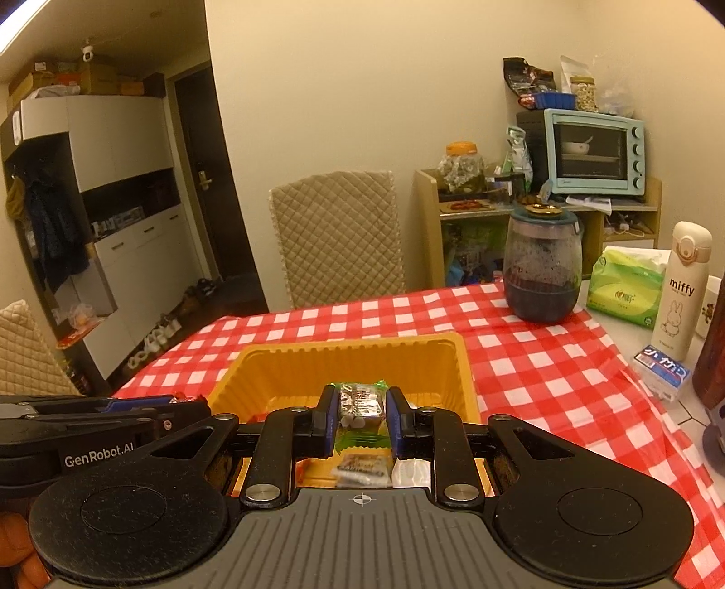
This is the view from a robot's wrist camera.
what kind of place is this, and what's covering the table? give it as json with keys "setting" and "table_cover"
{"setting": "home dining area", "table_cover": "red and white checkered tablecloth"}
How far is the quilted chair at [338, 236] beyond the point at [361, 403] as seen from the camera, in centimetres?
101.7 centimetres
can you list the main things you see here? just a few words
gripper, yellow bin, packets, jar, bottle, toaster oven, chairs, shoes
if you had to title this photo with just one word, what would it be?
gripping
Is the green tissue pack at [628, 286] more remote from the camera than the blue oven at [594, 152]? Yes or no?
no
